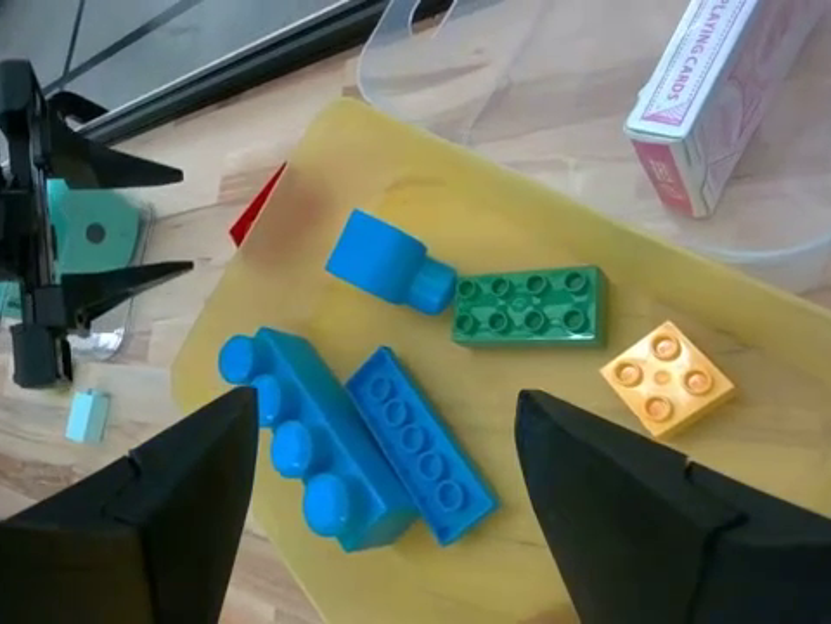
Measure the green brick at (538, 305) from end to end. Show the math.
Real size ≈ 6.8 cm
Opposite edges: (450, 305), (605, 305)
Apparent size = 605 - 450 = 155 px
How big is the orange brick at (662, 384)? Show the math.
Real size ≈ 3.3 cm
Opposite edges: (630, 411), (703, 352)
Apparent size = √((703 - 630)² + (411 - 352)²) = 94 px
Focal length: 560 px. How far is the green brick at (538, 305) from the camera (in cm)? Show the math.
Distance = focal length · real size / apparent size = 560 · 6.8 / 155 = 24.6 cm
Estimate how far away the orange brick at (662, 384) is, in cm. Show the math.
Distance = focal length · real size / apparent size = 560 · 3.3 / 94 = 19.7 cm
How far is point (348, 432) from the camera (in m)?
0.279
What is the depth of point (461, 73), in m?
0.324
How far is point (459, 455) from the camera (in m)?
0.256
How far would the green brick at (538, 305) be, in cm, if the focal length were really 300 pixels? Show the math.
Distance = focal length · real size / apparent size = 300 · 6.8 / 155 = 13.2 cm
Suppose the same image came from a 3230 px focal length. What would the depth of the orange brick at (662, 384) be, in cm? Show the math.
Distance = focal length · real size / apparent size = 3230 · 3.3 / 94 = 113.4 cm
